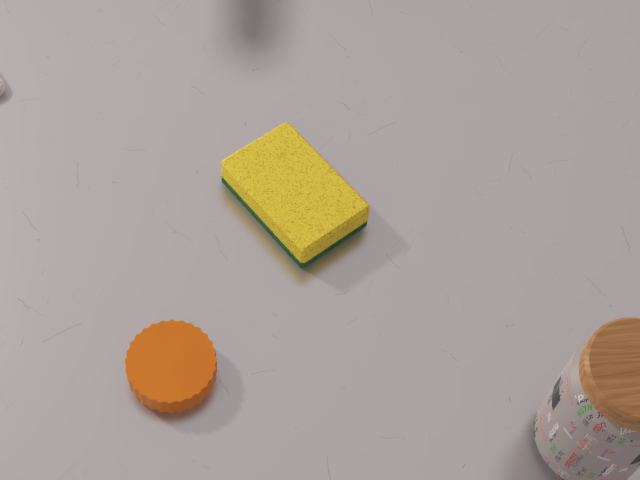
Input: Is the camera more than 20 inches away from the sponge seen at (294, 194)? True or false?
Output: True.
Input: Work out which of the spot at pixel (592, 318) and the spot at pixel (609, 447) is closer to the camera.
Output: It looks like the spot at pixel (609, 447) is nearer.
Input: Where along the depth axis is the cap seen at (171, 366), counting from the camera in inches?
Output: About 25.3 inches from the camera.
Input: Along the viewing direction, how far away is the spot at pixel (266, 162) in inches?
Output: Estimated at 28.3 inches.
